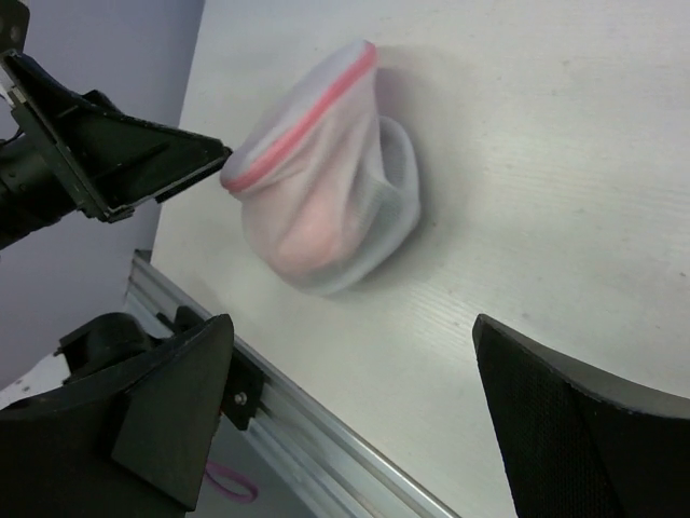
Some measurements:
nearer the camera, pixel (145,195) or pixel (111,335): Pixel (145,195)
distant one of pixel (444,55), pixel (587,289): Pixel (444,55)
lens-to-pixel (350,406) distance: 36.6 centimetres
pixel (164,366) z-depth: 9.9 centimetres
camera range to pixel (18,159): 26.1 centimetres
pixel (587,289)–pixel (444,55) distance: 20.5 centimetres
